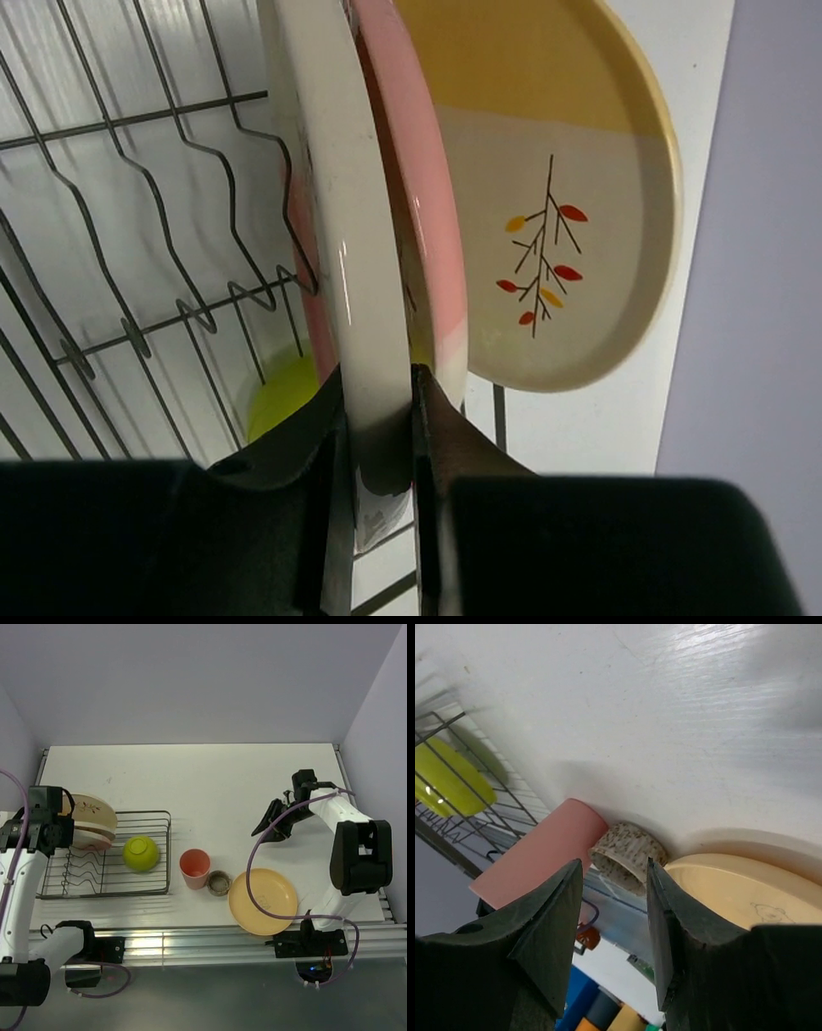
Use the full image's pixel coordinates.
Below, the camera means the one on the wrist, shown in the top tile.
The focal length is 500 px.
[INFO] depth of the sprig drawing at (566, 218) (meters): 0.206
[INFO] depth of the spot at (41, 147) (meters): 0.249
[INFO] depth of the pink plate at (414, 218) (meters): 0.127
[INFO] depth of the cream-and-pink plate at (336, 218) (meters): 0.096
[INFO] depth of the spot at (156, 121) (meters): 0.271
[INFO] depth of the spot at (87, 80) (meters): 0.250
